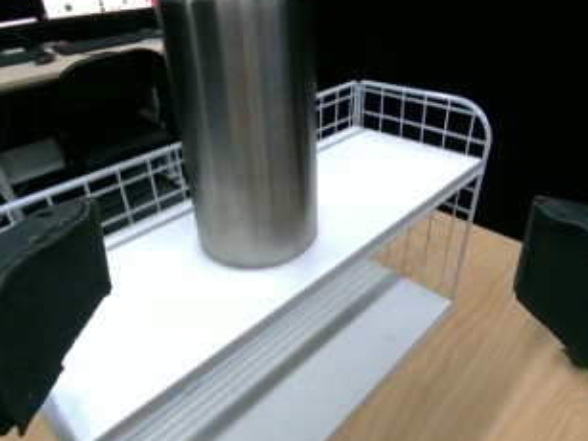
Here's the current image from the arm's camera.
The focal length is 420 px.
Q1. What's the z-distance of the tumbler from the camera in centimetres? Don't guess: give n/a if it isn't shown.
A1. Roughly 22.7 cm.

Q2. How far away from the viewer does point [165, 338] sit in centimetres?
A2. Roughly 22.6 cm.

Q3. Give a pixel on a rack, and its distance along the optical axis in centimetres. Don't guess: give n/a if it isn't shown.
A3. [384, 183], 35.9 cm

